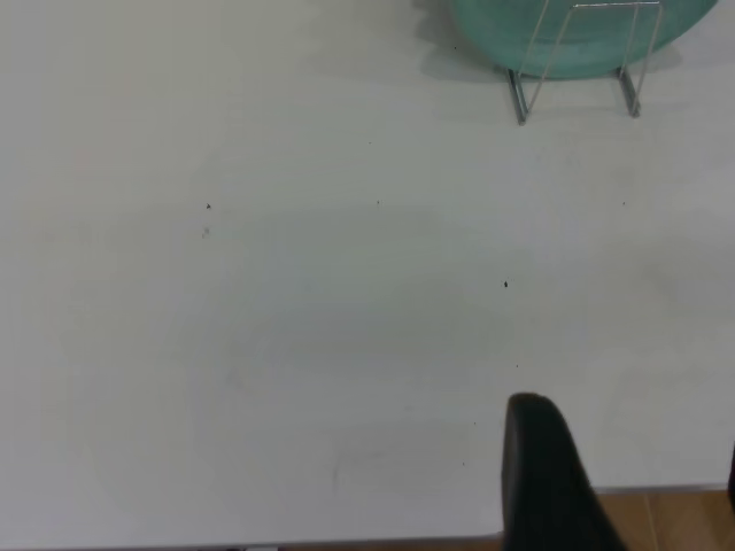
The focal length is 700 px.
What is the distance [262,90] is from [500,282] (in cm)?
23.4

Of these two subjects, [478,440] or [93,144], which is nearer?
[478,440]

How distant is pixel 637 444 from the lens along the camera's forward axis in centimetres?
39.4

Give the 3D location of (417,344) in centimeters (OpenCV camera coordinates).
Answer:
(2.5, 3.7, 42.8)

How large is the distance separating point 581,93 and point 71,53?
39.1 cm

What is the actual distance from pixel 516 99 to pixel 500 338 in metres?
0.192

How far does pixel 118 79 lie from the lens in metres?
0.540

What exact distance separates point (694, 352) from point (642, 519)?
10.5cm

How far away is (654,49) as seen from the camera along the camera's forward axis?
0.520 m

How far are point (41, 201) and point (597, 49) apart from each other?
16.09 inches

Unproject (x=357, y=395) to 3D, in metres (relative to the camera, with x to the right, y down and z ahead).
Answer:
(-0.011, 0.066, 0.415)

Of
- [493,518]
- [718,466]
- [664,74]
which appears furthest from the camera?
[664,74]

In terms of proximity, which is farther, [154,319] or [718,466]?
[154,319]

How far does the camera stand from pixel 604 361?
16.47 inches

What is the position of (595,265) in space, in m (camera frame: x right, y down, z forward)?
(0.139, -0.012, 0.448)

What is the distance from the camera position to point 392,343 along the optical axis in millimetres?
429

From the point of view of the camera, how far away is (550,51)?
0.514 m

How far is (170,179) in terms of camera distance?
495 mm

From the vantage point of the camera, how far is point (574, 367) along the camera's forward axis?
1.369 ft

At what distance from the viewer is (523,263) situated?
45.1 centimetres

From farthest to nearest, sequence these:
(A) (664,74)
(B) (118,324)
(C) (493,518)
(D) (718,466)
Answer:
(A) (664,74)
(B) (118,324)
(C) (493,518)
(D) (718,466)

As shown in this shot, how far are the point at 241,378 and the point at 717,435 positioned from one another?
33.9 centimetres
